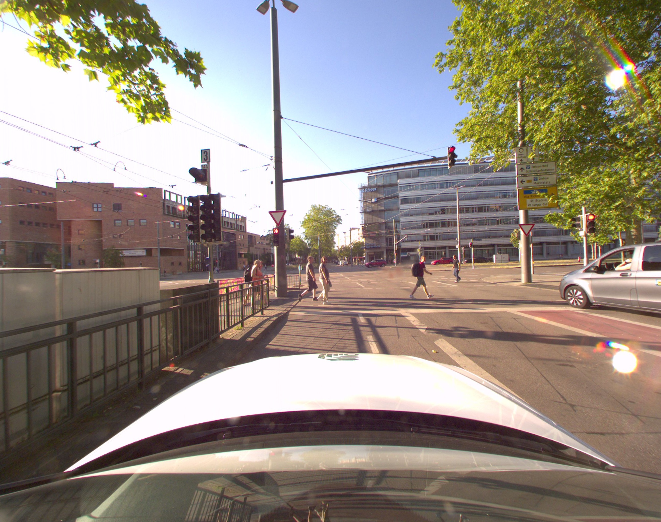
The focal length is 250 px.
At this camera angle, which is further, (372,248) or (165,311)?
(372,248)

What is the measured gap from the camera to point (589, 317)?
6.13m

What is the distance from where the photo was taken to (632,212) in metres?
11.3

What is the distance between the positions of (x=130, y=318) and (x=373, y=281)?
1655cm

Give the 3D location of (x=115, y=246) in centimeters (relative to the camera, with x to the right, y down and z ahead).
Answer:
(-4915, -289, 5547)

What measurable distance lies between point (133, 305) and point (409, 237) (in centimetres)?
6470

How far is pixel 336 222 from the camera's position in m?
71.1

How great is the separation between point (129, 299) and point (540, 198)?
1803 centimetres

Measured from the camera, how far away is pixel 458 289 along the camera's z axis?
1227 centimetres

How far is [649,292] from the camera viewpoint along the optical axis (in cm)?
565

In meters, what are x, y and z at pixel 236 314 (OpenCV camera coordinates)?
(-2.13, 1.18, 5.33)

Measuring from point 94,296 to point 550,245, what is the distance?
269 ft

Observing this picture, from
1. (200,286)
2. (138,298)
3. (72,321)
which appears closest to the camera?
(72,321)

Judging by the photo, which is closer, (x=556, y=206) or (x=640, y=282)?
(x=640, y=282)

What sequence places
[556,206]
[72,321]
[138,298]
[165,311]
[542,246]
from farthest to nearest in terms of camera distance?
[542,246] > [556,206] > [165,311] > [138,298] > [72,321]

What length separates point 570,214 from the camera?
45.2 feet

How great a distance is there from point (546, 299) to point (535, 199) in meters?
7.67

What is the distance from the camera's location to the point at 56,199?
58059mm

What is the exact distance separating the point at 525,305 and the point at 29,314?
10.4 metres

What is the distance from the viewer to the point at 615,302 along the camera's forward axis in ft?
21.1

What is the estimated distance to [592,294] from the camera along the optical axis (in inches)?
275

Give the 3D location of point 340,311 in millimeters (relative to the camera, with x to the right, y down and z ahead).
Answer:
(153, 1574, 7562)

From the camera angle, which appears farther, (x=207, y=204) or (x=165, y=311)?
(x=207, y=204)
